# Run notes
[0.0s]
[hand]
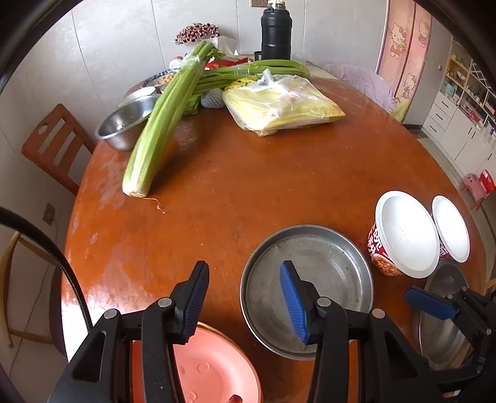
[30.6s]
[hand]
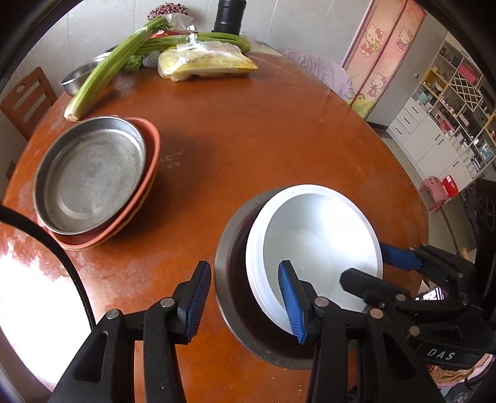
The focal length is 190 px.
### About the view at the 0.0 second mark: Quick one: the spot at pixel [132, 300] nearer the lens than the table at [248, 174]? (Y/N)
Y

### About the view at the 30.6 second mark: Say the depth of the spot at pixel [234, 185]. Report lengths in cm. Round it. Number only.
20

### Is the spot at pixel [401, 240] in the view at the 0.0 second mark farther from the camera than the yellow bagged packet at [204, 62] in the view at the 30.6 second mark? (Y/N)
N

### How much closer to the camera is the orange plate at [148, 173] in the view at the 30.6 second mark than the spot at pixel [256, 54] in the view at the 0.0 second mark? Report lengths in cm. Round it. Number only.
41

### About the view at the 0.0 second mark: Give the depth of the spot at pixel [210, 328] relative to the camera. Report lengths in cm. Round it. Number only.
14

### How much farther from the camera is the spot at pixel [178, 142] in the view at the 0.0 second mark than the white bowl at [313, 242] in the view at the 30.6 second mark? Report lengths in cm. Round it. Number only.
17

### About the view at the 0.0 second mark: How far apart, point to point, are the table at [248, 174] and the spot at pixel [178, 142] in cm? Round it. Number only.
16

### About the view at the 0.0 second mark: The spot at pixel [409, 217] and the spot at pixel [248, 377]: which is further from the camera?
spot at pixel [409, 217]

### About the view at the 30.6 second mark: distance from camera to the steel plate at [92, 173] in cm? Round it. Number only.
15

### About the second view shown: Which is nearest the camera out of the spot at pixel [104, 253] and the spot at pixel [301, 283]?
spot at pixel [301, 283]

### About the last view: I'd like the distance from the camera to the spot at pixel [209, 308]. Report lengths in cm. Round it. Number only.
14

